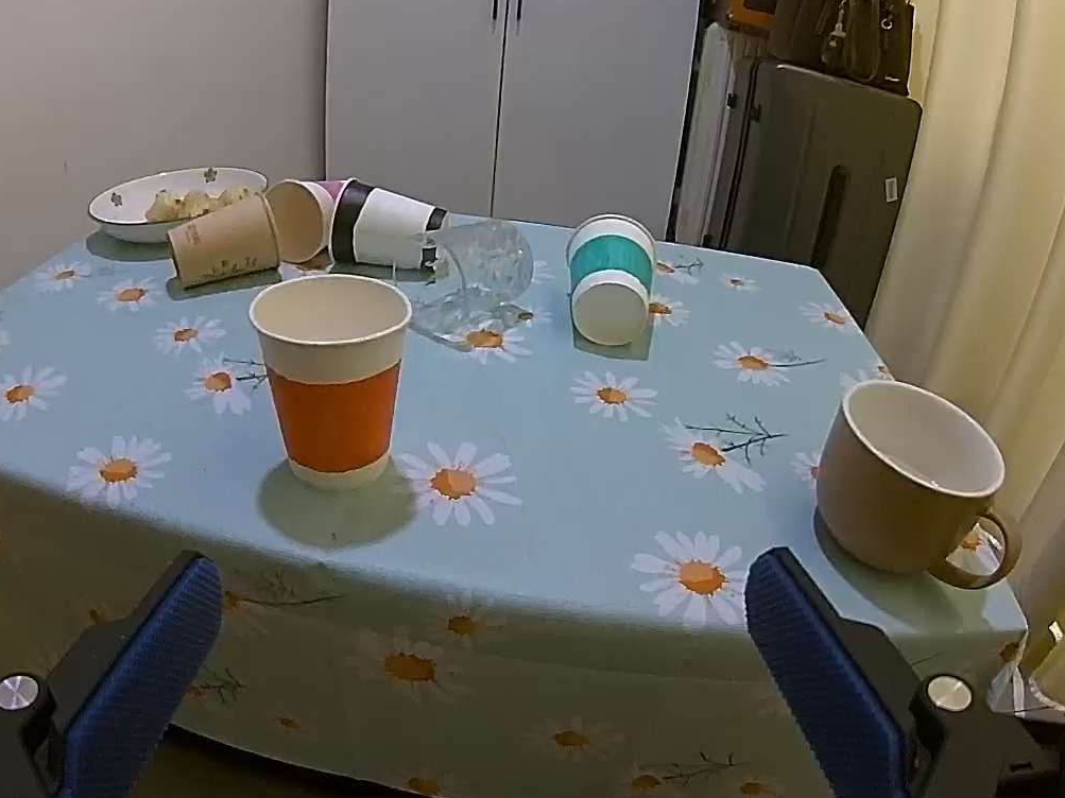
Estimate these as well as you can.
Prompt: If pixel size alone were used to judge real size, would that method underestimate or overestimate the beige mug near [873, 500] relative to the teal-banded cup near [607, 250]?
Response: overestimate

Prompt: Would 'it's to the left of the beige mug' be a correct hint for locating the orange-sleeved paper cup near [307, 351] in this photo?
Response: yes

Prompt: Suppose the beige mug is rotated so it points at the teal-banded cup near [607, 250]. Does it then point right or left in the camera's view?
Response: left

Prompt: Slicing the image top to bottom at a point between the orange-sleeved paper cup near [307, 351] and the teal-banded cup near [607, 250], would the orange-sleeved paper cup near [307, 351] be in the right or left half?
Response: left

